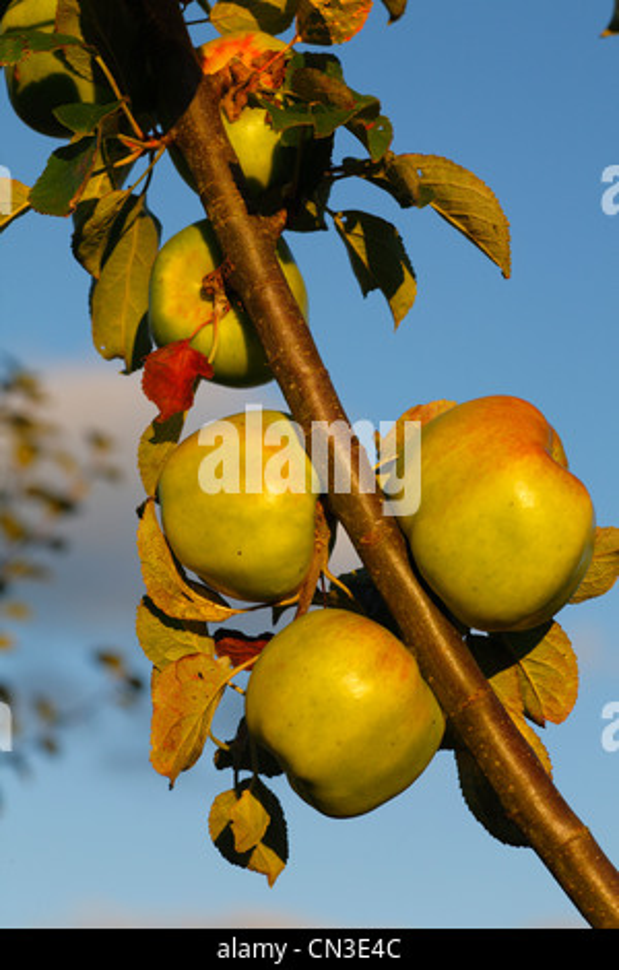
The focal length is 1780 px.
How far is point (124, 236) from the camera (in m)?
0.676
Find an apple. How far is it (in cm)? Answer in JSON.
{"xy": [500, 514], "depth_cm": 57.2}
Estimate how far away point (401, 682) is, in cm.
56.8
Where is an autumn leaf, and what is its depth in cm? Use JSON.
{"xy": [184, 710], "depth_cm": 60.0}
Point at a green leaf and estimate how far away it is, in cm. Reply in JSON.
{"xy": [126, 287], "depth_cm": 68.4}
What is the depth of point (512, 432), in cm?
59.0
